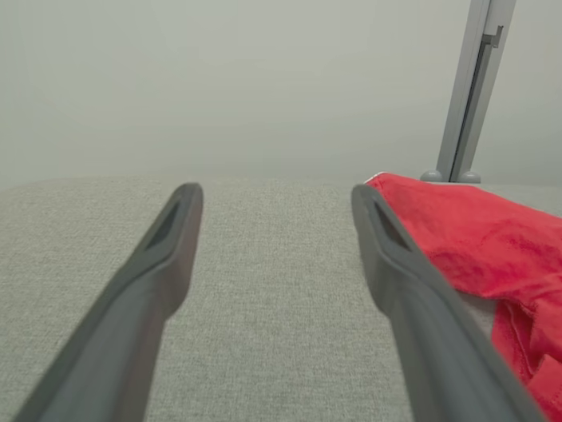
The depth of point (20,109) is 72.5 cm.
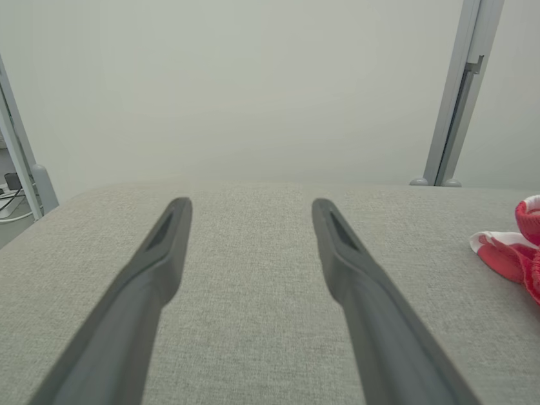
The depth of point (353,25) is 57.8 cm.
